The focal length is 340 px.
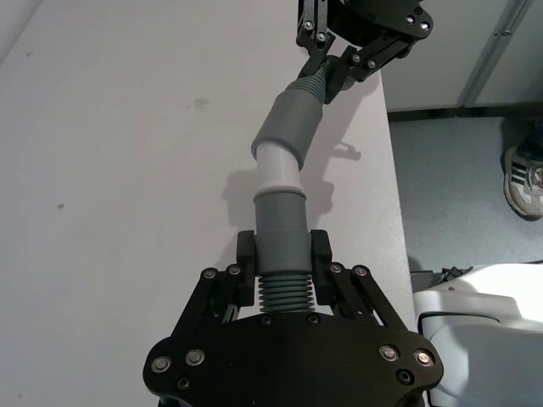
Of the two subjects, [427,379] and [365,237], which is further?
[365,237]

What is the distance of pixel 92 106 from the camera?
0.388 meters

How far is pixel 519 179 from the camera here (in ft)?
3.318

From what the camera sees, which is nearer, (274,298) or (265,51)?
(274,298)

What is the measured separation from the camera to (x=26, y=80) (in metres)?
0.416

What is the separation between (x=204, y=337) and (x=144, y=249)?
0.212m

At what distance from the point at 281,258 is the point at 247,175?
0.195 metres

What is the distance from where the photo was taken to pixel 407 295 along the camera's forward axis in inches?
10.41

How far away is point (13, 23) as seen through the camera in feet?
1.510

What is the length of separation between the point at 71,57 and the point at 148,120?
0.176 meters

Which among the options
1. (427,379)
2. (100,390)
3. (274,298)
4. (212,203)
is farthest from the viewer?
(212,203)

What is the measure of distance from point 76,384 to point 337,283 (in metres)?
0.210

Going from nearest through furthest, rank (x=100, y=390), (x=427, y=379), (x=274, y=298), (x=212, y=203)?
(x=427, y=379), (x=274, y=298), (x=100, y=390), (x=212, y=203)

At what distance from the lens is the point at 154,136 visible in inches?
14.26

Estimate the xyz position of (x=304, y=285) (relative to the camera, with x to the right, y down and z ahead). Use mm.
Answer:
(15, 36, 149)

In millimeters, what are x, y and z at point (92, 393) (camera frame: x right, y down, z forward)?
(-124, 132, 230)

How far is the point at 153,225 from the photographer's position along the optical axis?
1.022ft

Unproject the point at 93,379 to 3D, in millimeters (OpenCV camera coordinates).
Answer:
(-126, 124, 235)

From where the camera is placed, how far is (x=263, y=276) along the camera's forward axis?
15.2 cm

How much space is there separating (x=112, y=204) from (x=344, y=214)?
221 millimetres

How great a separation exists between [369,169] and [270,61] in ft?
0.640

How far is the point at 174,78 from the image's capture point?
1.310 feet

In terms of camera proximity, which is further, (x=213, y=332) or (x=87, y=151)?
(x=87, y=151)
